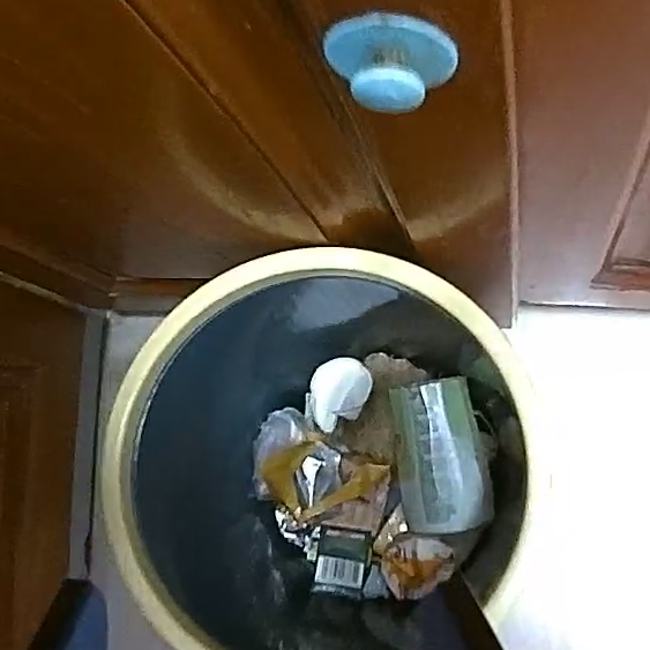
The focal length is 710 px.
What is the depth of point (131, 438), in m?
0.398
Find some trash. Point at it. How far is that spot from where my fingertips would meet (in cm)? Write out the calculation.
Where the fingertips would meet: pixel (270, 601), depth ≈ 12.9 cm
Trash: pixel (341, 383), depth ≈ 49.0 cm
Ahead = object depth - fingertip depth = 49.0 - 12.9 = 36.1 cm
Right of the fingertips ≈ 5.2 cm
Down from the fingertips ≈ -5.2 cm
Straight-line distance = √(ahead² + right² + down²) = √(36.1² + 5.2² + (-5.2)²) = 36.8 cm
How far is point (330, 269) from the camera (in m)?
0.369
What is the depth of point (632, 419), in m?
0.512
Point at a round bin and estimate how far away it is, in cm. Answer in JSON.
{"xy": [206, 561], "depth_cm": 45.7}
